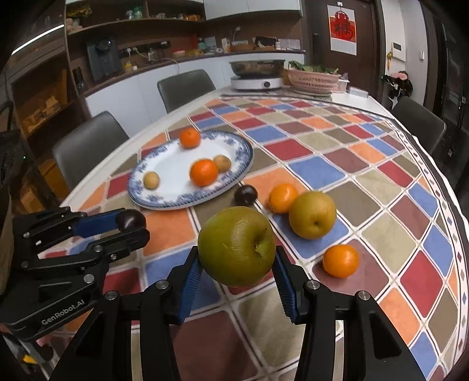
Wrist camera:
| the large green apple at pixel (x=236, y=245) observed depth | 9 centimeters. |
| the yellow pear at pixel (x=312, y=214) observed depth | 15 centimeters. |
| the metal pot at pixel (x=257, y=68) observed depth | 60 centimeters. |
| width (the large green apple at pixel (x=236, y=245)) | 4 centimeters. |
